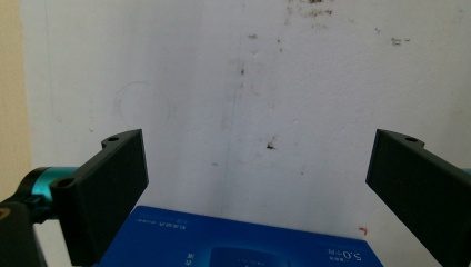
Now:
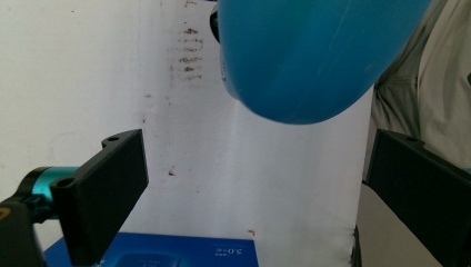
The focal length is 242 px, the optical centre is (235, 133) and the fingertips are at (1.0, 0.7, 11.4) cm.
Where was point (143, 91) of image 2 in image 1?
[247, 29]
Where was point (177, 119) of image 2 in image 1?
[288, 73]
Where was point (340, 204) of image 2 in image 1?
out of view
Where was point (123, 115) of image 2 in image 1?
[216, 61]
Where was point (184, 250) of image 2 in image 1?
[289, 249]
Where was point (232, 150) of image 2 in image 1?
[358, 122]
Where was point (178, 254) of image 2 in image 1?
[282, 253]
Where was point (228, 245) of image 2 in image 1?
[339, 245]
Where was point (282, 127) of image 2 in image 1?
[434, 96]
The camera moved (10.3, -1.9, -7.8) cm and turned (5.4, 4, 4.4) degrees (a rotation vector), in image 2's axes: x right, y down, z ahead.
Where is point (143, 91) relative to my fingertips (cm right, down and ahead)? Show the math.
Same point in image 1: (247, 29)
Lens distortion: small
Corrected for the turn = (247, 29) rotated by (-5.4, -4, -4.4) degrees = (223, 55)
Parallax in x = 223 - 143 = 80 px
Pixels from centre = 223 - 235 = -12 px
Depth = (focal length × move right - pixels from centre × move ahead) / parallax = (242 × 10.3 - (-12) × (-7.8)) / 80 = (2492.6 - 93.6) / 80 = 2399 / 80 = 30.0 cm
Right of the camera = (x - centre x) × depth / focal length = (143 - 235) × 30.0 / 242 = -11.4 cm
Down from the camera = (y - centre y) × depth / focal length = (91 - 133) × 30.0 / 242 = -5.2 cm
Offset = (right, down, depth) - fingertips = (-11.4, -5.2, 30.0) - (1.0, 0.7, 11.4) = (-12.4, -5.9, 18.6) cm
If I closed now, would that point be between the fingertips? no
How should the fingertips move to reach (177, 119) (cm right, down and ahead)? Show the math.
Same point in image 1: (288, 73)
Lens distortion: small
Corrected for the turn = (288, 73) rotated by (-5.4, -4, -4.4) degrees = (266, 94)
Parallax in x = 266 - 177 = 89 px
Pixels from centre = 266 - 235 = 31 px
Depth = (focal length × move right - pixels from centre × move ahead) / parallax = (242 × 10.3 - 31 × (-7.8)) / 89 = (2492.6 - (-241.8)) / 89 = 2734.4 / 89 = 30.7 cm
Right of the camera = (x - centre x) × depth / focal length = (177 - 235) × 30.7 / 242 = -7.4 cm
Down from the camera = (y - centre y) × depth / focal length = (119 - 133) × 30.7 / 242 = -1.8 cm
Offset = (right, down, depth) - fingertips = (-7.4, -1.8, 30.7) - (1.0, 0.7, 11.4) = (-8.4, -2.5, 19.3) cm
If I closed now, would that point be between the fingertips? no
